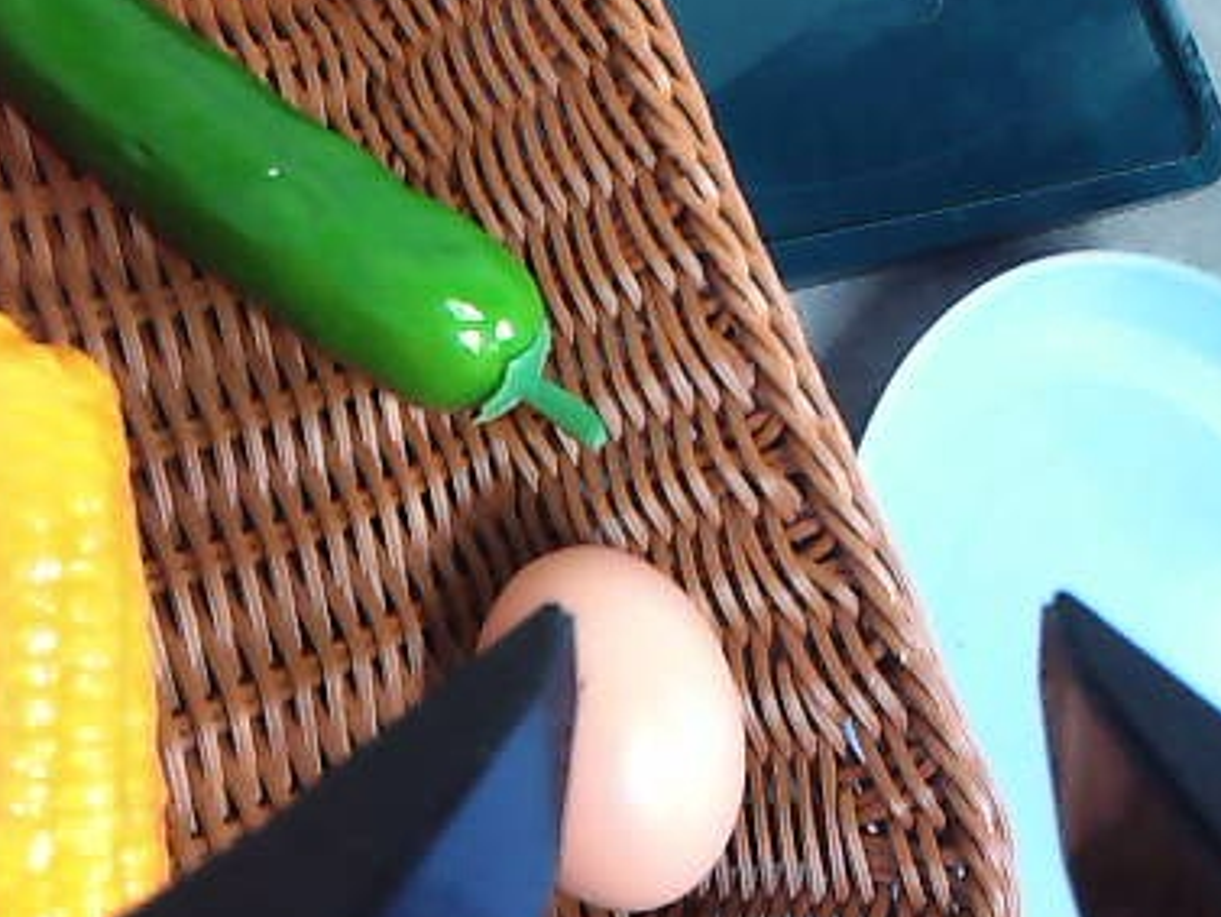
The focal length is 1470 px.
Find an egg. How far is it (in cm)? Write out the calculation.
Pixel: (652, 789)
Edge pixels: (568, 550), (684, 894)
Size in pixels = sqrt((684 - 568)**2 + (894 - 550)**2) = 363 px
Actual size ~ 5.9 cm
Depth = focal length * actual size / size in pixels = 1470 * 5.9 / 363 = 23.9 cm
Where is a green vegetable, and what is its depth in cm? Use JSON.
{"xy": [251, 186], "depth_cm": 24.5}
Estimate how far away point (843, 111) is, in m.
0.39
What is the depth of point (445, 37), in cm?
29.0
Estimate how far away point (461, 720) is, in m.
0.10
